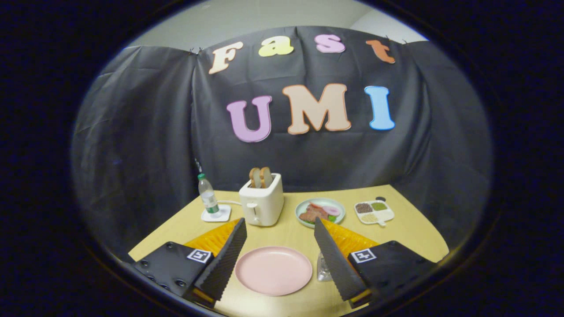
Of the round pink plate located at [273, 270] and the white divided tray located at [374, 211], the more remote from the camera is the white divided tray.
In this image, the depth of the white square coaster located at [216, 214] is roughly 0.552 metres.
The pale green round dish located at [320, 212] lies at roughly 0.505 metres from the camera.
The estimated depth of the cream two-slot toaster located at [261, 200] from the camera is 0.464 metres.
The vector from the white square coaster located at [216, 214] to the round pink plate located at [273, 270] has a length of 0.387 metres.
